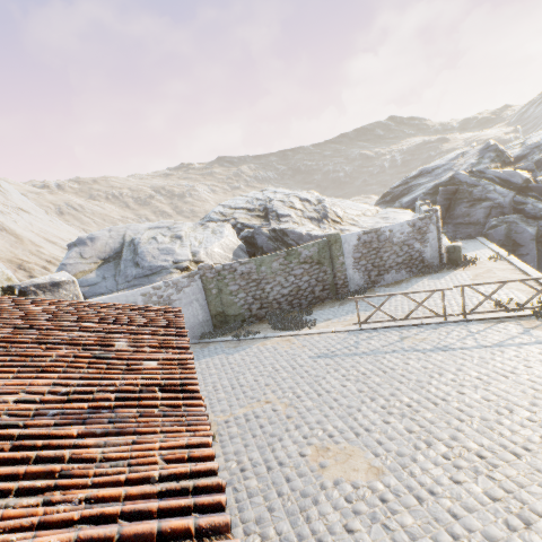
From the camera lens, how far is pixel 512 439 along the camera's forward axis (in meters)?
6.36

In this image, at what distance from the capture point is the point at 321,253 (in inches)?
696

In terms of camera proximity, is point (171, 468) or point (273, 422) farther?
point (273, 422)

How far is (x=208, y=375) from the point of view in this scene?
12066 millimetres

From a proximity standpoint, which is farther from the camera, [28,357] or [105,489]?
[28,357]

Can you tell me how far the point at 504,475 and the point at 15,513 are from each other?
265 inches

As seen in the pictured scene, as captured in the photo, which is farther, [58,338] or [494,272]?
[494,272]

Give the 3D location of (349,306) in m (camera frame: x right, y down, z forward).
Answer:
(3.58, 1.67, 16.36)

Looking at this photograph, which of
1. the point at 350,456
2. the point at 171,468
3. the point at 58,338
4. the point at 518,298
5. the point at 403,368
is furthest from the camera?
the point at 518,298

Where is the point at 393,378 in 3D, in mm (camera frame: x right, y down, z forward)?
(3256, 2886, 9349)

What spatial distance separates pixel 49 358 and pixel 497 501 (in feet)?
22.1

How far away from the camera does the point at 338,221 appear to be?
84.1ft

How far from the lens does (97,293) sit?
53.7ft

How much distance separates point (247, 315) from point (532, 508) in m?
13.0

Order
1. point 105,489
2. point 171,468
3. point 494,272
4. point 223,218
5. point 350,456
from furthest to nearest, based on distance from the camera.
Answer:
point 223,218
point 494,272
point 350,456
point 171,468
point 105,489

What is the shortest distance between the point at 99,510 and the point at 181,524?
510mm

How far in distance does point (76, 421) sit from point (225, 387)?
810 centimetres

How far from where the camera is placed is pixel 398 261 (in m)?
18.9

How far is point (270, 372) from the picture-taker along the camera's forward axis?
11.3 m

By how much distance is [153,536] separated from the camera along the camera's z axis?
1972 mm

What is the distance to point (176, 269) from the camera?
55.6 feet

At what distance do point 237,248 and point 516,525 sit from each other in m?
17.0

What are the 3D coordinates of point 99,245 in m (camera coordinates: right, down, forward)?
(-9.40, -1.31, 20.12)
